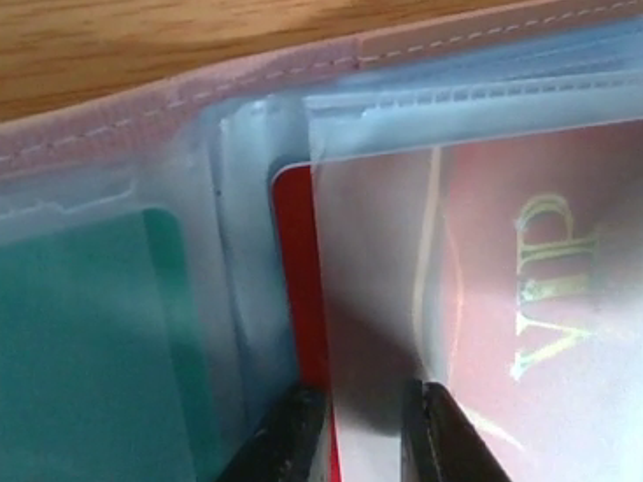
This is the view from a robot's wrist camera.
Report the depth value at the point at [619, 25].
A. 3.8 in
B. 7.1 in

A

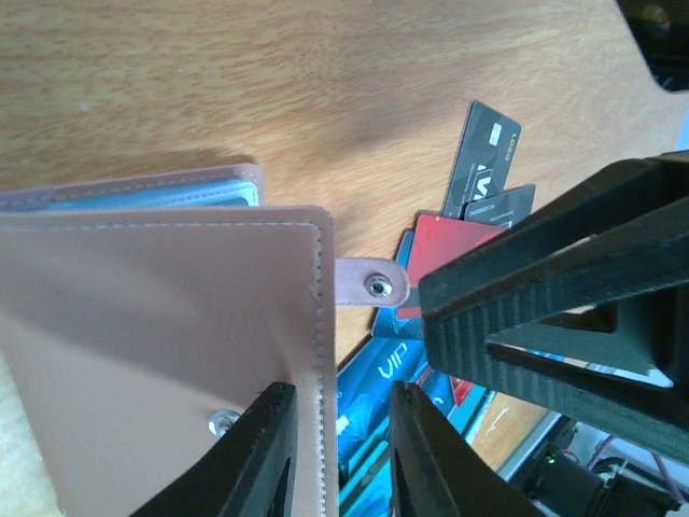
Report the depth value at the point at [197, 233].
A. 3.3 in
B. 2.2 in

A

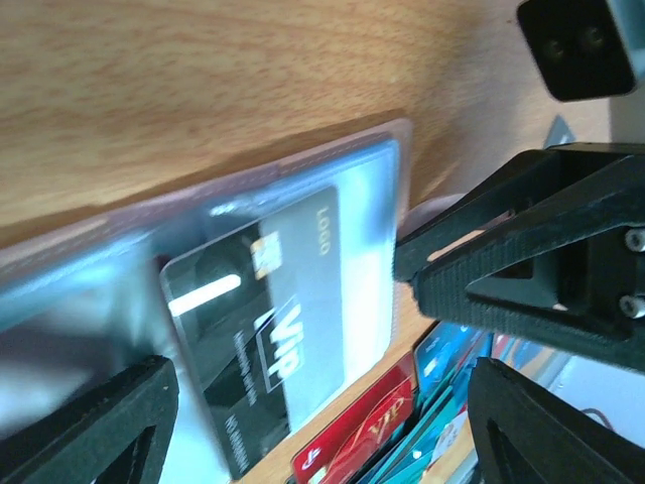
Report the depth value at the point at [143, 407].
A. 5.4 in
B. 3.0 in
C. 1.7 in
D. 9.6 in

B

